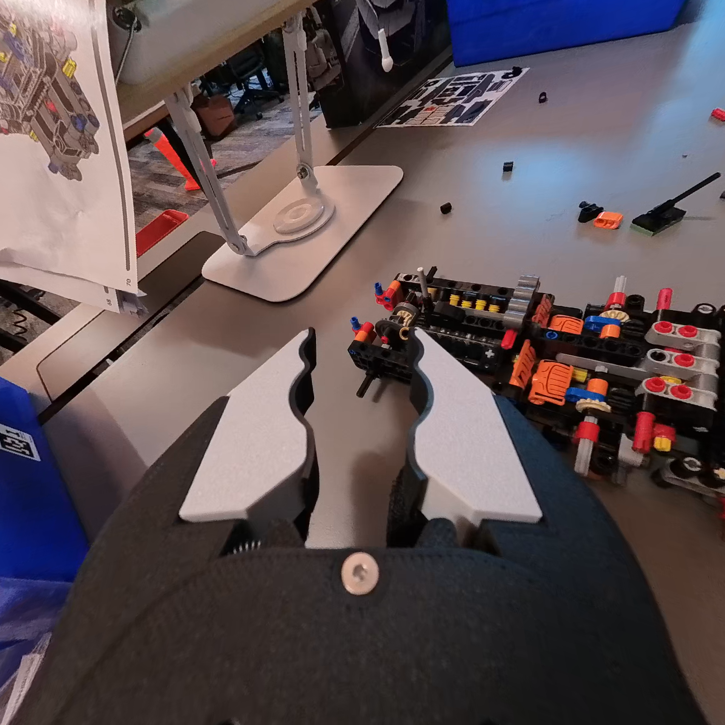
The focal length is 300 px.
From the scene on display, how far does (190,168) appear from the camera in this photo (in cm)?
163.9

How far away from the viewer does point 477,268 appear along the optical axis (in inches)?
9.33

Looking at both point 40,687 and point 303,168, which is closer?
point 40,687

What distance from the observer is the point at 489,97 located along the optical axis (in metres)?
0.393

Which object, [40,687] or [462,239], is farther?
[462,239]

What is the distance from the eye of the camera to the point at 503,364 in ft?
0.524

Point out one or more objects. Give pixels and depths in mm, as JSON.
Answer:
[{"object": "lego model", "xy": [549, 353], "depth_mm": 156}, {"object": "instruction page", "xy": [59, 137], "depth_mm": 137}, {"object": "sticker sheet", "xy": [451, 102], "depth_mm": 423}]

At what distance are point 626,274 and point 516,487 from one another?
0.207 metres

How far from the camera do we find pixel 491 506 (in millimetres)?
63

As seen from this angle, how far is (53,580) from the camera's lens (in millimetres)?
155

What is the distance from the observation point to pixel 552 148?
294 mm

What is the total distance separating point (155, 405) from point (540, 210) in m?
0.361

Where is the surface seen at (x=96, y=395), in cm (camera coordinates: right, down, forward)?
(-25.1, 3.1, 28.8)

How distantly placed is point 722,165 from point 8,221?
0.456 m

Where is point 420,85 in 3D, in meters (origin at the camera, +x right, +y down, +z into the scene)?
(0.094, -0.447, 0.490)

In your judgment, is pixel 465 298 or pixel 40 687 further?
pixel 465 298

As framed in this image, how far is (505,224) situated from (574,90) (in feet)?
0.791

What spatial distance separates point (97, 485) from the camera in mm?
227
